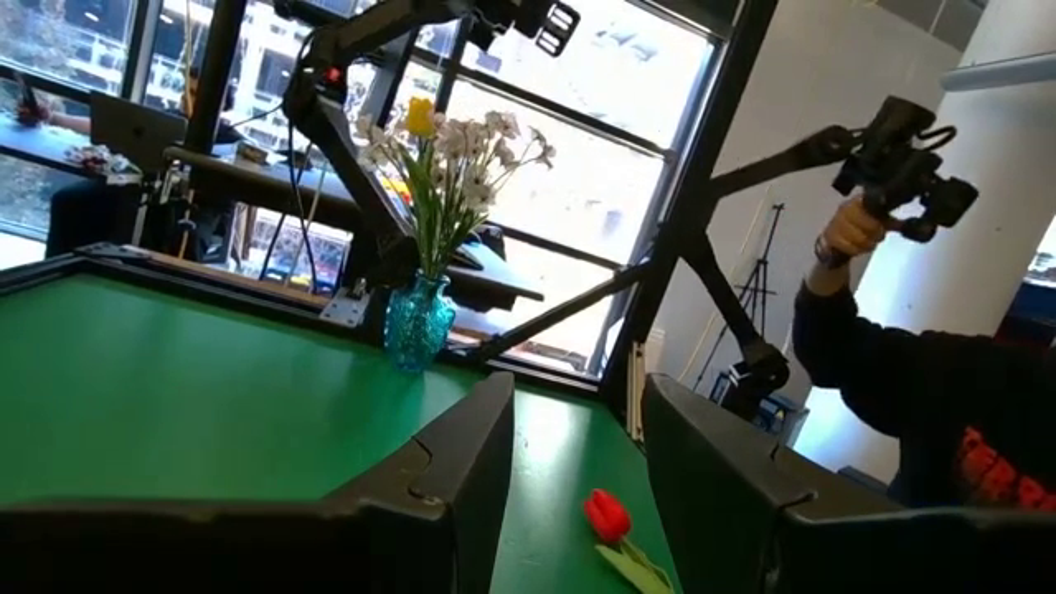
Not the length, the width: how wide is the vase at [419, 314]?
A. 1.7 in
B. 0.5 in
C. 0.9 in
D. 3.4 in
D
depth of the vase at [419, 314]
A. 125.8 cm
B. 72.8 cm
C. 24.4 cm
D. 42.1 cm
B
